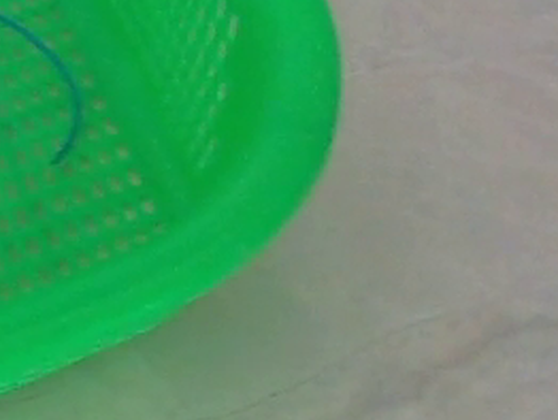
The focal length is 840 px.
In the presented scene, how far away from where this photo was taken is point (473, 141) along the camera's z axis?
0.954 ft

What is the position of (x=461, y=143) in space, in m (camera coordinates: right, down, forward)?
(0.060, -0.023, 0.291)

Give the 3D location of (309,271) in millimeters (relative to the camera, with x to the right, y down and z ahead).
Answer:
(9, 19, 267)

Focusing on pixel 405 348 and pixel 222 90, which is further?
pixel 405 348

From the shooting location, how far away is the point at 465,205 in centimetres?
27.9

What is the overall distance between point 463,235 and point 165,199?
9.5 cm

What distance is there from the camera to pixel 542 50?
31.1 centimetres

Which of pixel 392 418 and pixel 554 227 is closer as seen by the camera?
pixel 392 418

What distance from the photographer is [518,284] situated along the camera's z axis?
0.266 meters

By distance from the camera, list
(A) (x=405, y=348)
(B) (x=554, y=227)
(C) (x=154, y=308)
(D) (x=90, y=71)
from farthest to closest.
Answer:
(D) (x=90, y=71) → (B) (x=554, y=227) → (A) (x=405, y=348) → (C) (x=154, y=308)

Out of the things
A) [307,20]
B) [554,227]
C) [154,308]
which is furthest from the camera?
[554,227]

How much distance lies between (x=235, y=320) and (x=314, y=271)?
0.096 ft

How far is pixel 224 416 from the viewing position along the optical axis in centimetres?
24.4

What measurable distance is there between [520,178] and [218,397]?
0.400 ft

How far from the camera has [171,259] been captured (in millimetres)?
163

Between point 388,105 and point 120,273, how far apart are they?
162 millimetres

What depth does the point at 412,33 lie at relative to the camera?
1.033 feet

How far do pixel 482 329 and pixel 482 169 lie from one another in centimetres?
5.6

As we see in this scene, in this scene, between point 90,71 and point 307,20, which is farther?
point 90,71

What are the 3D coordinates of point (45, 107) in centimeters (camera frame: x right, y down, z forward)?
(-8.3, -3.7, 29.1)

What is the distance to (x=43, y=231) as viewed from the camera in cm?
26.8

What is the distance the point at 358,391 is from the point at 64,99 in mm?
142

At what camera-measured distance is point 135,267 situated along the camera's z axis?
16.0 cm
